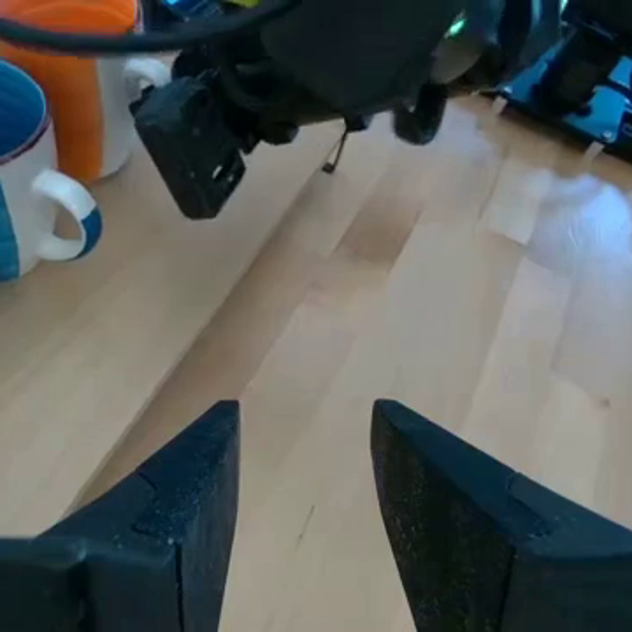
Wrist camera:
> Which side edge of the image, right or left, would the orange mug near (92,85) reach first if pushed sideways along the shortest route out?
left
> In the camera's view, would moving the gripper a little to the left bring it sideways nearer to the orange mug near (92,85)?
yes
